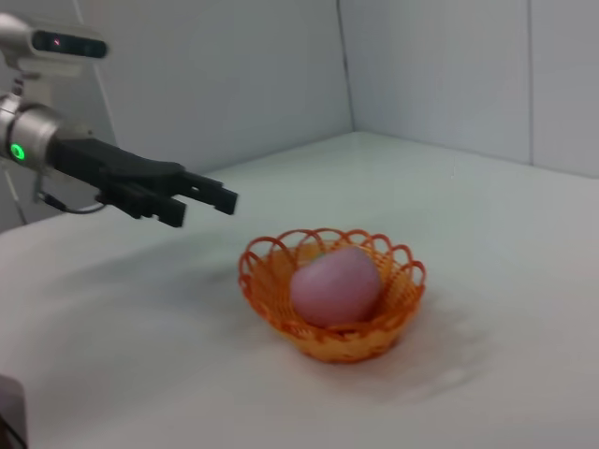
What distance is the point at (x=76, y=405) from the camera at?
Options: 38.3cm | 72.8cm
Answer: 38.3cm
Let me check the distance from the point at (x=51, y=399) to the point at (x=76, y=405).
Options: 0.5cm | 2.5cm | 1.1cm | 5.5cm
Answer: 2.5cm
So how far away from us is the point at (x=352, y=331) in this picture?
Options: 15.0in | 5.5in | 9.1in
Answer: 15.0in
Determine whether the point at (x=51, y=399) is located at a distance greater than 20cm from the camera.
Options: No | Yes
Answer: Yes
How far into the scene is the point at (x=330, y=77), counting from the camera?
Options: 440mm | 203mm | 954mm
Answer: 954mm
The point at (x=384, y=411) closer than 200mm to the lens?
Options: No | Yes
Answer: No
